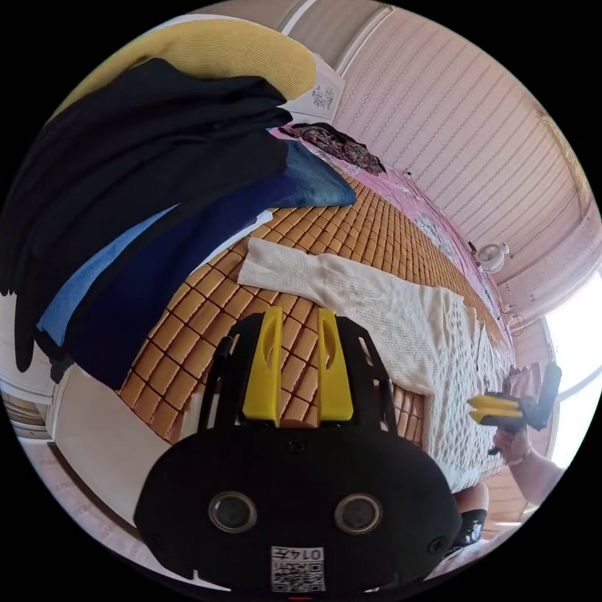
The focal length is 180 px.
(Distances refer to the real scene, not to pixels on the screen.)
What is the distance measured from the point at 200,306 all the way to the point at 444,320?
460 millimetres

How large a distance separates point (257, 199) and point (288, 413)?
22.0 cm

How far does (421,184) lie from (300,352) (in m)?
1.744

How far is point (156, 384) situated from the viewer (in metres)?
0.130

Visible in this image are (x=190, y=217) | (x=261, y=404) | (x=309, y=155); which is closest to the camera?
(x=261, y=404)

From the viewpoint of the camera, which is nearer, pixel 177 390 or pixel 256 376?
pixel 256 376

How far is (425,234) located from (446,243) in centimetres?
23.0

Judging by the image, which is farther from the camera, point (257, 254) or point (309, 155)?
point (309, 155)

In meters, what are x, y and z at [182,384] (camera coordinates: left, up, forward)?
(0.119, -0.076, 0.141)

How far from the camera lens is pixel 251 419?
5.9 cm

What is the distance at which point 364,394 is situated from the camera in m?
0.067

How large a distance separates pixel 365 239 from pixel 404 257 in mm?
121

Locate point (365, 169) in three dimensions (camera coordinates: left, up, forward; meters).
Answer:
(-0.291, 0.640, 0.643)

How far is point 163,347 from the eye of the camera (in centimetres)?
14.8

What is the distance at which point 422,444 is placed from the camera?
187 mm

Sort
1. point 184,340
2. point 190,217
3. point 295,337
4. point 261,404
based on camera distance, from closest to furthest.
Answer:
point 261,404
point 190,217
point 184,340
point 295,337

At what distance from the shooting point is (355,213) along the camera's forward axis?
382 mm

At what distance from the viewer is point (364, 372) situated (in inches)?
2.98

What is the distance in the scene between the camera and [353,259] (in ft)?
0.980

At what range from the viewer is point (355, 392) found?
0.221ft

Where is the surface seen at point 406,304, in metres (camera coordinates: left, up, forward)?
(-0.187, 0.006, 0.286)

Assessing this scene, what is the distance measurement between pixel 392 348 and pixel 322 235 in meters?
0.220

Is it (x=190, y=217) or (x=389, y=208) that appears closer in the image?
(x=190, y=217)
